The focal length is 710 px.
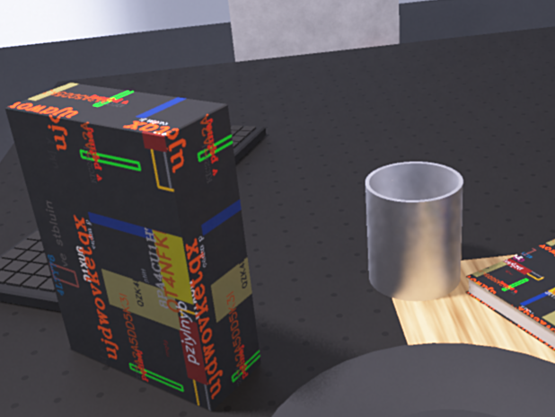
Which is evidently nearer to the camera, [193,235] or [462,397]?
[193,235]

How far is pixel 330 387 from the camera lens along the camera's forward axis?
486 millimetres

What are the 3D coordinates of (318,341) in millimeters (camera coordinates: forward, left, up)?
(558, -32, -104)

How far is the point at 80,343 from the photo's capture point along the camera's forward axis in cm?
56.5

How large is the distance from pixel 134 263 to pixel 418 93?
707 mm

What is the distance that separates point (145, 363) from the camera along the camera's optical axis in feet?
1.713

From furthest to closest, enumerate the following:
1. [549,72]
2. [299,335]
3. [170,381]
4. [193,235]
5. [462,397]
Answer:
[549,72] → [299,335] → [170,381] → [462,397] → [193,235]

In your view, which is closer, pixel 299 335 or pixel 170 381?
pixel 170 381

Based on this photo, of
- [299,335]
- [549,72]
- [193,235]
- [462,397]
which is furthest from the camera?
[549,72]

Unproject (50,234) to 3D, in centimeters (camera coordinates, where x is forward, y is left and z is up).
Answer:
(52.2, 16.6, -1.9)

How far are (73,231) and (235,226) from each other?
4.65 inches

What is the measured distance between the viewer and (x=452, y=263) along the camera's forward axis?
59.0cm

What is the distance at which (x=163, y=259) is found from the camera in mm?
456

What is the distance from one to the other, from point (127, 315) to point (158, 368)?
44 millimetres

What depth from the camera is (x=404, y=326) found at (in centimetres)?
56.5

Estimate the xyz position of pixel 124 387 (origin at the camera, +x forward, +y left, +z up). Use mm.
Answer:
(530, 114, -133)

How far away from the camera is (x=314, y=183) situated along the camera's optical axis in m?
0.823

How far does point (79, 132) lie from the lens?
45.1 centimetres

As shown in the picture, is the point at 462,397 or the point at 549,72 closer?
the point at 462,397

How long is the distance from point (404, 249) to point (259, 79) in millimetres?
711

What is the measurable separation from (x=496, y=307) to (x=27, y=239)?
1.512 ft

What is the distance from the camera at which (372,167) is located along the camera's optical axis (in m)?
0.849

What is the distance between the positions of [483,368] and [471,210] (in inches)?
10.50
